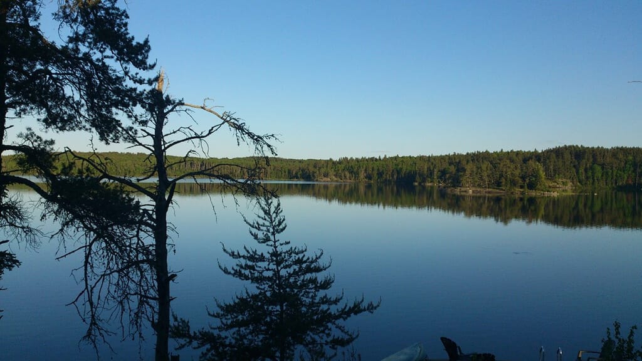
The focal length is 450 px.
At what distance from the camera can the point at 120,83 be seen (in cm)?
679

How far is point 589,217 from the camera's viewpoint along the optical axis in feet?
181

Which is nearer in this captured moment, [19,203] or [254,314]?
[19,203]

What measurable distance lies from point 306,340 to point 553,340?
9702 millimetres

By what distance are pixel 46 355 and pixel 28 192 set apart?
7205cm

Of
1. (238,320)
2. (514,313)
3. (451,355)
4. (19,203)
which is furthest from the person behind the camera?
(514,313)

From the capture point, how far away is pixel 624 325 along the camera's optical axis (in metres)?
17.4

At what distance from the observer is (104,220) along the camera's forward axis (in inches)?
247

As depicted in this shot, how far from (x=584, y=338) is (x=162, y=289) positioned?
15661 millimetres

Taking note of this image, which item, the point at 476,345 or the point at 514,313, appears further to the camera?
the point at 514,313

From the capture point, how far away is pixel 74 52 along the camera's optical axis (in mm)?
6371

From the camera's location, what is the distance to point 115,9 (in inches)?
267

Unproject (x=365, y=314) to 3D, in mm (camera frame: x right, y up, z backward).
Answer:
(1803, -5461, -18438)

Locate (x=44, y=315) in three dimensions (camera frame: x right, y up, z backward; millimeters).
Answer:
(-10522, -5147, -17219)

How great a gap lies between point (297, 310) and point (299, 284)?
33.9 inches

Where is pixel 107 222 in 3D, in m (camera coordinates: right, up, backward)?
(-2.96, -0.59, -6.27)

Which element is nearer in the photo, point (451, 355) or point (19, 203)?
point (19, 203)

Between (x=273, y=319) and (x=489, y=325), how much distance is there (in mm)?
9504

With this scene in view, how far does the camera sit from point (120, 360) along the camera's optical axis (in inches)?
554

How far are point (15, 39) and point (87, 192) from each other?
2.10m

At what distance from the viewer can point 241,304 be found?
12125 mm

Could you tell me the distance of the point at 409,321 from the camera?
17547 mm

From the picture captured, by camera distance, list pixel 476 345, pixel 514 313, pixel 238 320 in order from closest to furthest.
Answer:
pixel 238 320, pixel 476 345, pixel 514 313
